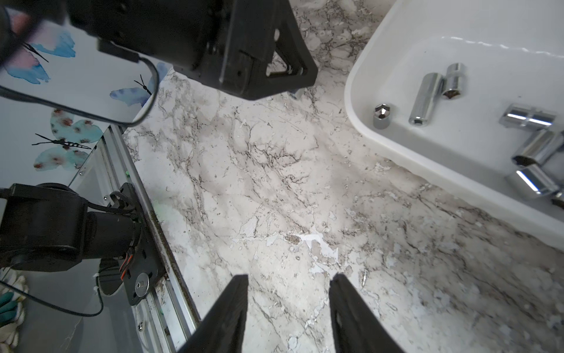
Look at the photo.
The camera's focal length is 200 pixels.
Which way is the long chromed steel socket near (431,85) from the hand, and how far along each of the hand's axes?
You'd move 14.3 centimetres right, 7.5 centimetres up and 14.7 centimetres forward.
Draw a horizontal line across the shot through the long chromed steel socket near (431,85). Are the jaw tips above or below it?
In the shot, the jaw tips are below the long chromed steel socket near (431,85).
